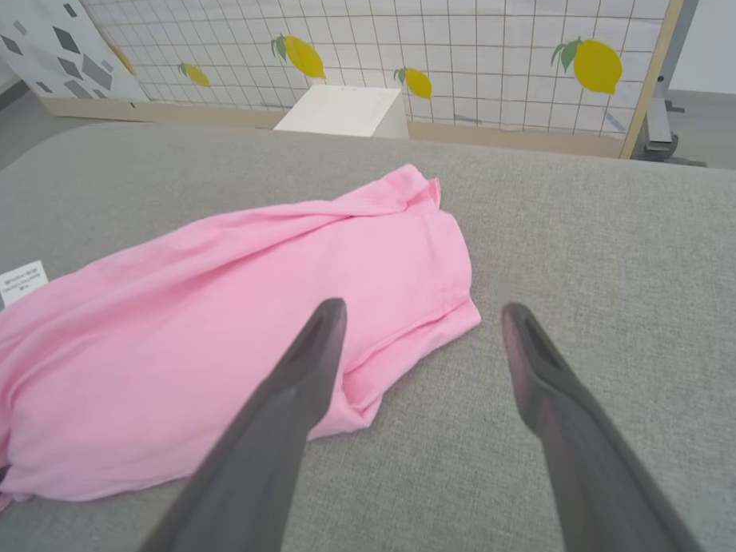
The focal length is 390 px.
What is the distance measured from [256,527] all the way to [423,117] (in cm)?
88.8

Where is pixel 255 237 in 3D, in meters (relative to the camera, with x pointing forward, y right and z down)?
(0.246, -0.067, -0.023)

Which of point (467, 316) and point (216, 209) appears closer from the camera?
point (467, 316)

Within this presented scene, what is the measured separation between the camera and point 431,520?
0.164 metres

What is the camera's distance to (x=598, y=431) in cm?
6.5

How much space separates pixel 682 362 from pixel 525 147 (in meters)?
0.718

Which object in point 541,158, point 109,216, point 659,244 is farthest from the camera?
point 109,216

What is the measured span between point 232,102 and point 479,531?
3.707 feet

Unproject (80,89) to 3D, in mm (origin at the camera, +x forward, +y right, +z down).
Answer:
(1273, -880, -573)

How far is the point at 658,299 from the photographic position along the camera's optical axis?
0.651 ft

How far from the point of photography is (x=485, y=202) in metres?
0.274

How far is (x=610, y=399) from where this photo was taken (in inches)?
6.83

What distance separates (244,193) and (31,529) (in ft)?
0.793

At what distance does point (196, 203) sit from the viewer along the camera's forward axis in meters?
0.338

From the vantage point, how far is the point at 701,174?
0.260 m

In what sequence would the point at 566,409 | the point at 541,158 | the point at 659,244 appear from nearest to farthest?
the point at 566,409 → the point at 659,244 → the point at 541,158

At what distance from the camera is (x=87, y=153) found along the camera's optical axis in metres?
0.457

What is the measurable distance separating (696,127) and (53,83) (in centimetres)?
179.1

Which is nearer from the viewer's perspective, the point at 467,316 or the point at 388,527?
the point at 388,527

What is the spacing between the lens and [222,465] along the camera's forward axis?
0.064 meters

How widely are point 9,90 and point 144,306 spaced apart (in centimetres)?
207.1

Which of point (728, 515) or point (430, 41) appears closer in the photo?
point (728, 515)

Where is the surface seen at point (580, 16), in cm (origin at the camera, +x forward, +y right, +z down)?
(58.1, 33.4, -41.0)
